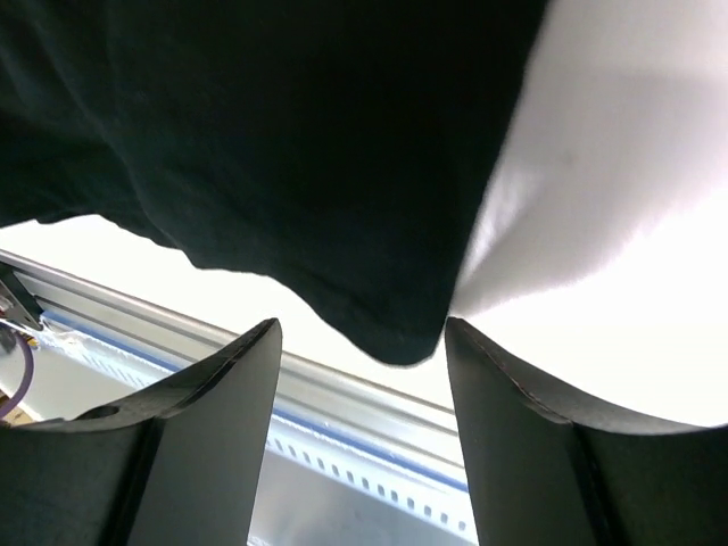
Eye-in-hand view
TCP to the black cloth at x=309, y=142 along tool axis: 2.0 centimetres
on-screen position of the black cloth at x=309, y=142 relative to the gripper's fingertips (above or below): Above
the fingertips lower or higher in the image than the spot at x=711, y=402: Higher
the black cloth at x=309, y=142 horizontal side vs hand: Left
